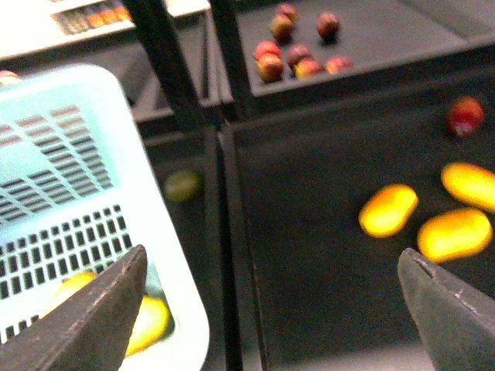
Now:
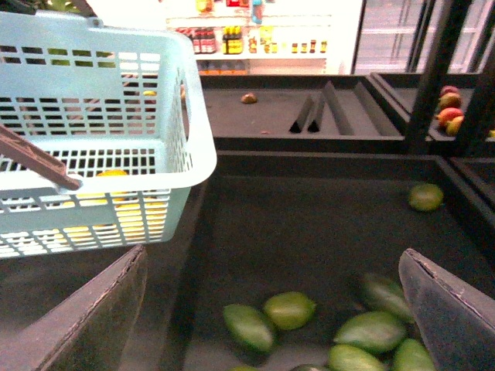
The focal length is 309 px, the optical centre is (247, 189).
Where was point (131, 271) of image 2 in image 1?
on the gripper
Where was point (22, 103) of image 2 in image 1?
out of view
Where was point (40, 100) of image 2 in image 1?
out of view
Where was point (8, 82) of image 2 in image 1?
out of view
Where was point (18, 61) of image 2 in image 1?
out of view
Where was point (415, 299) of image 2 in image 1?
on the gripper
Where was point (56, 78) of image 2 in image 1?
out of view
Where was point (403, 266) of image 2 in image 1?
on the gripper
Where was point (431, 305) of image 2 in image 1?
on the gripper
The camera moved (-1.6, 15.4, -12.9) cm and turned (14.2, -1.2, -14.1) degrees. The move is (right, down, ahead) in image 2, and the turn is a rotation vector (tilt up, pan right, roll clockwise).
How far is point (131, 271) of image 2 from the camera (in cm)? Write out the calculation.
Match in image 1: it moves with the camera, so can't triangulate
Depth by eye ~ 8.6 cm
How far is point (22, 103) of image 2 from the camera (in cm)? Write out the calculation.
Match in image 1: out of view, so can't triangulate
Depth by eye ~ 45.9 cm
